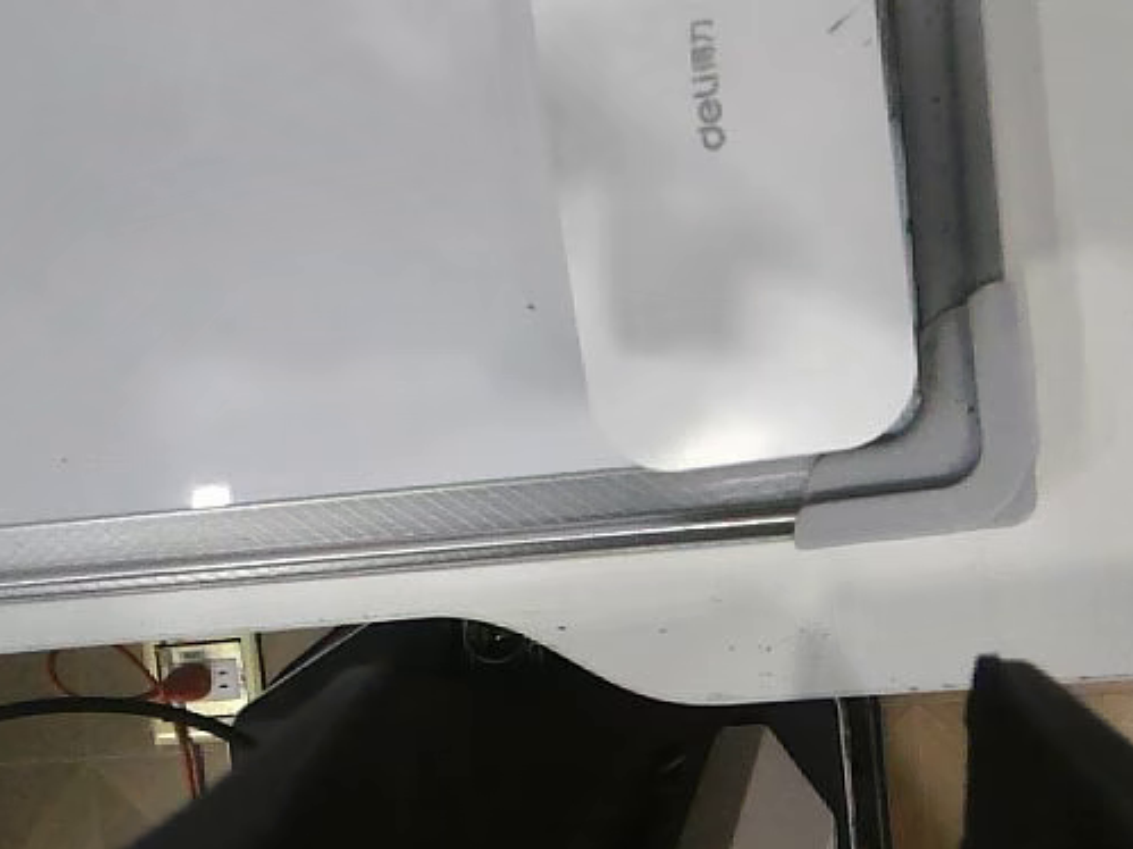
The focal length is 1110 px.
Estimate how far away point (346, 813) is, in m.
0.10
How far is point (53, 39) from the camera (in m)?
0.26
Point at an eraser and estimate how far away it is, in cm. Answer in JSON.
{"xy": [720, 228], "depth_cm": 20.0}
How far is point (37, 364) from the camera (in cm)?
26.0
